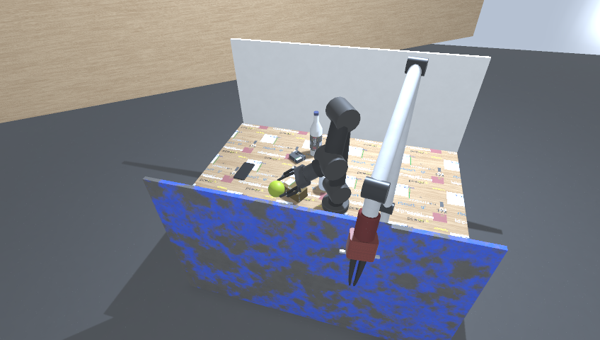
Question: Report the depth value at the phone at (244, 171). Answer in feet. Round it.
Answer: 6 feet

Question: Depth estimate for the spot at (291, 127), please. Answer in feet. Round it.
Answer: 8 feet

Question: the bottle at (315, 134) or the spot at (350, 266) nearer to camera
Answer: The spot at (350, 266)

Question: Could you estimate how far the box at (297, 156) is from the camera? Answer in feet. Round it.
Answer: 7 feet

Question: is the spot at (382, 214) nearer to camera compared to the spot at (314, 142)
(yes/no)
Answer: Yes

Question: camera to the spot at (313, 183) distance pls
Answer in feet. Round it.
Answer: 6 feet

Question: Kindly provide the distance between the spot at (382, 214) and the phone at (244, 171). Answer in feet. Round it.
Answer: 3 feet

